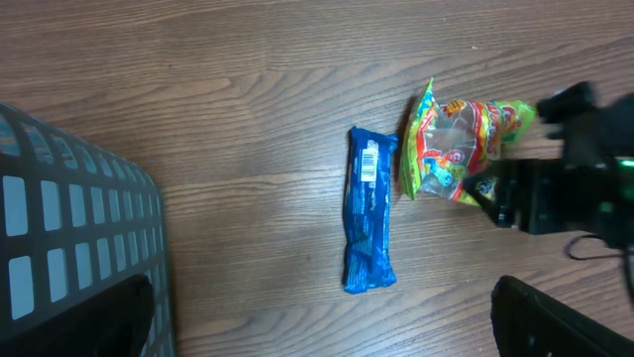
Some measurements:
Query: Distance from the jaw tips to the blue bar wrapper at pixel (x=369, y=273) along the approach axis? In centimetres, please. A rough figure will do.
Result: 21 centimetres forward.
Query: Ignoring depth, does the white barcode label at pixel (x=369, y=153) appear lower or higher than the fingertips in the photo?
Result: In the photo, the white barcode label at pixel (x=369, y=153) appears higher than the fingertips.
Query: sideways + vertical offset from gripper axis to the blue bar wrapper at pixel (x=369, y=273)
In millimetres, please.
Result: To line the gripper up with the blue bar wrapper at pixel (x=369, y=273) in its own frame, it should move 58 millimetres to the right and 186 millimetres down.
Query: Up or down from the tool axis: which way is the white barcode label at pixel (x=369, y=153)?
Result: In the gripper frame, pointing straight at the white barcode label at pixel (x=369, y=153) requires the gripper to move down.
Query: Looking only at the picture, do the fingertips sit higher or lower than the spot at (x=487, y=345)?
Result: In the picture, the fingertips appear higher than the spot at (x=487, y=345).
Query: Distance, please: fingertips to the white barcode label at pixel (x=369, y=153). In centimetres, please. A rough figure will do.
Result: Looks like 29 centimetres.
